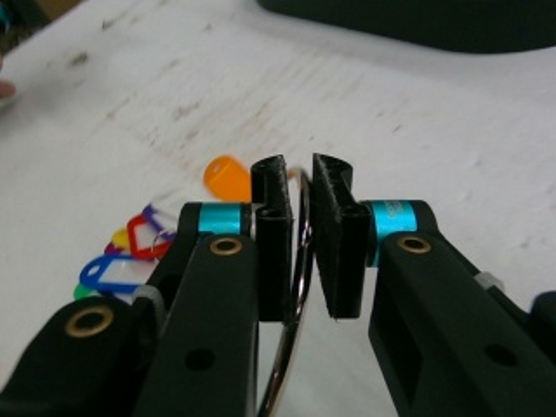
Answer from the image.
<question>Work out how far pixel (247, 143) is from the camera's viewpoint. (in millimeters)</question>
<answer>221</answer>
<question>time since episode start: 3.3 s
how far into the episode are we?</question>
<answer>We're 3.3 s into the episode.</answer>
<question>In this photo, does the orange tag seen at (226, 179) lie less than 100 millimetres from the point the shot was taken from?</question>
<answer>no</answer>
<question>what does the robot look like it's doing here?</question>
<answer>It seems to be gripping or reaching for a thin, curved metal ring or wire near some colorful key tags.</answer>
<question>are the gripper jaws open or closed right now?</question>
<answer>Nearly closed</answer>
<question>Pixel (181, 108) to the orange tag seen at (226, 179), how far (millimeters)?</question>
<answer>97</answer>
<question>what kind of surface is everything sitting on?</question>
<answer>A white surface with some scuffs and dirty marks.</answer>
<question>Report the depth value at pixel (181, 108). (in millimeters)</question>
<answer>268</answer>
